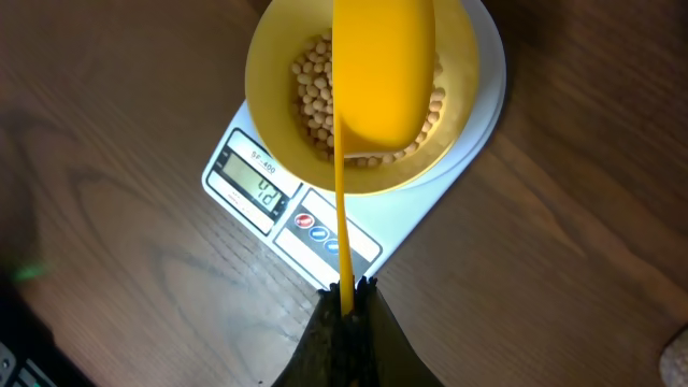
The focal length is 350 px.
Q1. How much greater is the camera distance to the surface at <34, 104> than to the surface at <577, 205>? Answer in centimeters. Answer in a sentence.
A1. From the viewpoint, the surface at <34, 104> is farther than the surface at <577, 205> by approximately 10.2 cm.

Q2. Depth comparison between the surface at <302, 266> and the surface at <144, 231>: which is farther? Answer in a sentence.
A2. Out of the surface at <302, 266> and the surface at <144, 231>, the one further from the camera is the surface at <144, 231>.

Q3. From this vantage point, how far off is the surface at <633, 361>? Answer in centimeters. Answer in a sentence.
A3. The camera sees the surface at <633, 361> at a depth of 23.0 cm.

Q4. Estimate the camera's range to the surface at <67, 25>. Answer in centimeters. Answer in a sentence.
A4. Along the camera's viewing axis, the surface at <67, 25> is 31.3 cm out.

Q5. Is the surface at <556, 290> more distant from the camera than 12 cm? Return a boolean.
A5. true

